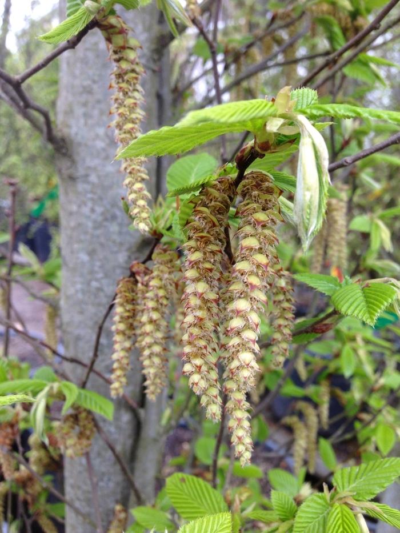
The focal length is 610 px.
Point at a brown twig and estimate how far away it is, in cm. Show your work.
Pixel: (119, 463)
Edges: (94, 419), (142, 503)
Apparent size = sqrt((142 - 94)**2 + (503 - 419)**2) = 97 px
Physical size ~ 4.0 cm
Distance = focal length * physical size / apparent size = 610 * 4.0 / 97 = 25.2 cm
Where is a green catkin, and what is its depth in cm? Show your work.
Pixel: (247, 301)
Edges: (240, 461), (261, 173)
Apparent size = sqrt((261 - 240)**2 + (461 - 173)**2) = 289 px
Physical size ~ 7.0 cm
Distance = focal length * physical size / apparent size = 610 * 7.0 / 289 = 14.8 cm
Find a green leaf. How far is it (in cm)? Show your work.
Pixel: (194, 496)
Edges: (166, 483), (226, 511)
Apparent size = sqrt((226 - 166)**2 + (511 - 483)**2) = 66 px
Physical size ~ 2.2 cm
Distance = focal length * physical size / apparent size = 610 * 2.2 / 66 = 20.3 cm
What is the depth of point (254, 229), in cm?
14.9
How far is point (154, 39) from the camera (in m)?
0.271
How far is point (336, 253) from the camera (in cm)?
31.1
